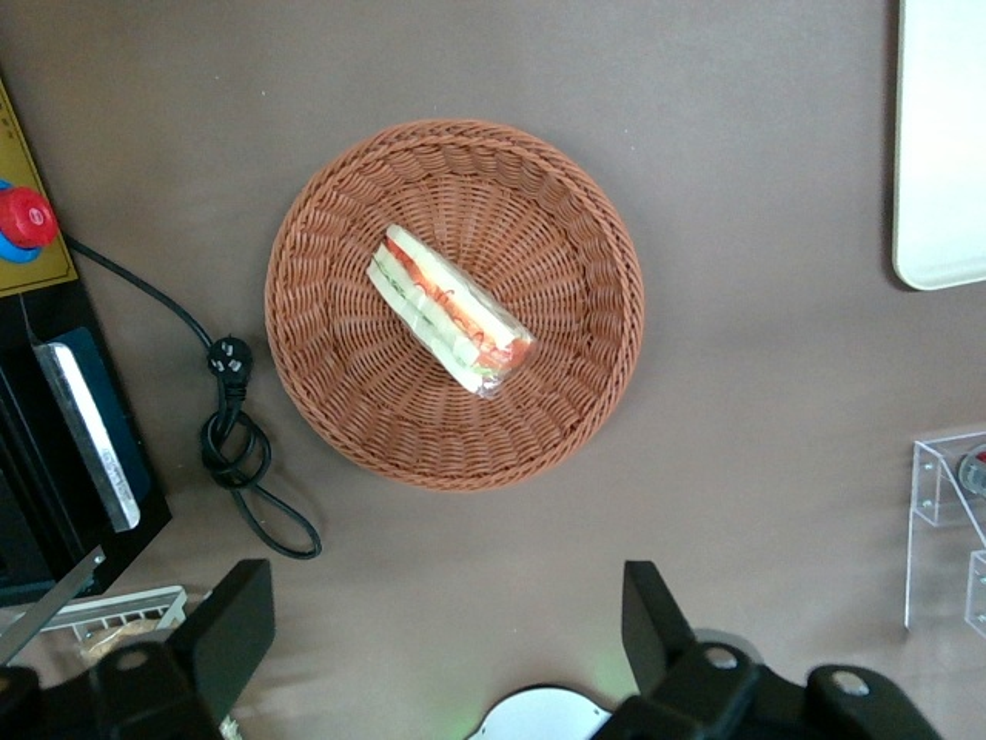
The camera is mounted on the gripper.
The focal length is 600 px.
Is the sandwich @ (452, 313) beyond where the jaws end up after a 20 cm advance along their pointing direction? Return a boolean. True
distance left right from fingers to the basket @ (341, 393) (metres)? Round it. 0.12 left
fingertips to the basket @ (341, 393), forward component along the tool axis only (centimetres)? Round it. 35
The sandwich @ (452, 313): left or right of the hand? left
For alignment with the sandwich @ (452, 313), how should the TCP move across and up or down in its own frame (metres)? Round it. 0.02 left, 0.05 up
